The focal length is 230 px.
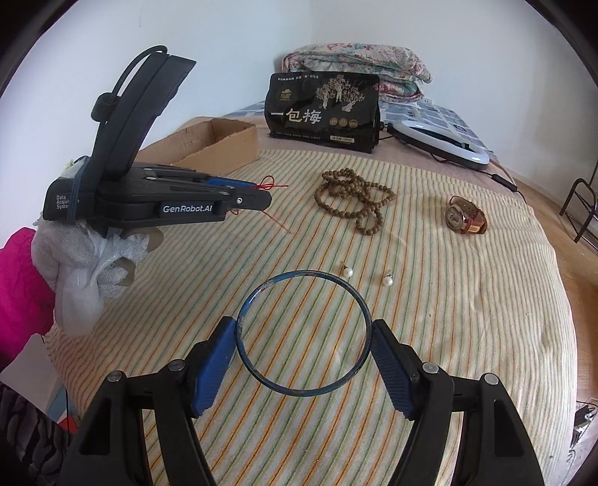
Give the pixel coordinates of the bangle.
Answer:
(304, 332)

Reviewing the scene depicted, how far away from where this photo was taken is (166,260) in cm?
22.3

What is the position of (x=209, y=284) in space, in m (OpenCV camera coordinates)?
(-0.084, 0.023, 0.201)

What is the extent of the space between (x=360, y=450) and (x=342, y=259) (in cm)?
16.3

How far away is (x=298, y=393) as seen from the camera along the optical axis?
0.097 metres

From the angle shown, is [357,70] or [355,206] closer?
[355,206]

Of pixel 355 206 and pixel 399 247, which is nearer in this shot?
pixel 399 247

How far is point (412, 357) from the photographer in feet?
0.254

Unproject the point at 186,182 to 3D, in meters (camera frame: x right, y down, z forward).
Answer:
(-0.071, -0.048, 0.125)

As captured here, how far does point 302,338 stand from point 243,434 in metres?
0.085

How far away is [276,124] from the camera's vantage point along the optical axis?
42.9cm

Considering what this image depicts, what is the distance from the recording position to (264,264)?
21.3 centimetres

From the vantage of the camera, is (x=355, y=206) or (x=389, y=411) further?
(x=355, y=206)

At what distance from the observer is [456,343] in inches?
5.78

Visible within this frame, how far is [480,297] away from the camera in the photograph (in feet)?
0.567

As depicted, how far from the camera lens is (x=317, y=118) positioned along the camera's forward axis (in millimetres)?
387

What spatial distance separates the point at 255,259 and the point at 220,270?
36 mm

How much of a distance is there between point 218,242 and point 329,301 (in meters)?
0.132
